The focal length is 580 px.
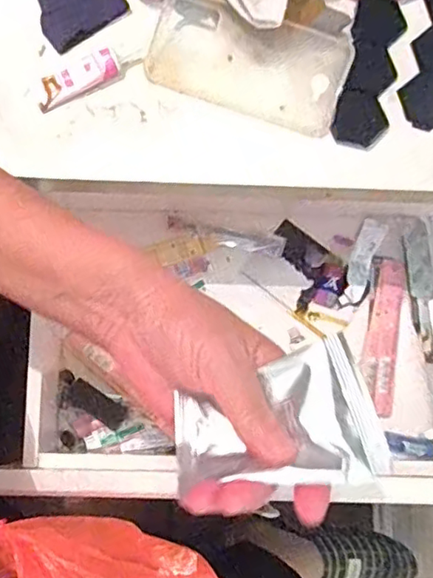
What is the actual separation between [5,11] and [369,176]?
349 mm

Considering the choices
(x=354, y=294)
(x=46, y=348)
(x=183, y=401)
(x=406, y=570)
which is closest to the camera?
(x=183, y=401)

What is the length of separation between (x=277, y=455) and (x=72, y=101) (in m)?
0.369

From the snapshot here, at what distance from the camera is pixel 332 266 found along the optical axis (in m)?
0.692

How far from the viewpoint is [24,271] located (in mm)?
320

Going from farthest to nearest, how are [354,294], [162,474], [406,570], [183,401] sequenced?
1. [406,570]
2. [354,294]
3. [162,474]
4. [183,401]

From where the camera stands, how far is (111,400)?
2.035 ft

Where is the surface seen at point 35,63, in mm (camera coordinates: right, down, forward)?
(-161, -196, 511)

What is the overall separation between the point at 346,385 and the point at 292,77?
0.344 meters

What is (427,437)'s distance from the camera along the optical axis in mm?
651

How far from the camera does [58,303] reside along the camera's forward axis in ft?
1.063

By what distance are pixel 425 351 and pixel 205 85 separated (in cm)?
37.6

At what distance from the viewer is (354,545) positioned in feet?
2.673

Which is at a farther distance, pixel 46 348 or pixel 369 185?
pixel 46 348

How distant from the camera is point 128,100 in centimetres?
51.8

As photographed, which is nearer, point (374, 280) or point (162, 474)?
point (162, 474)

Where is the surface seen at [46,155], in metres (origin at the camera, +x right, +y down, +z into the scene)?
(-0.148, -0.115, 0.499)

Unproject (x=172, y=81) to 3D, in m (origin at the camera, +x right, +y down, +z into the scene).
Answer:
(-0.042, -0.180, 0.529)

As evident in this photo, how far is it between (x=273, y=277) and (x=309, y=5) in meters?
0.274

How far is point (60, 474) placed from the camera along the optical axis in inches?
18.55

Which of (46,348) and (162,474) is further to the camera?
(46,348)

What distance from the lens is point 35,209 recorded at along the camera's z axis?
1.049 ft

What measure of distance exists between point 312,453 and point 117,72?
0.384 metres
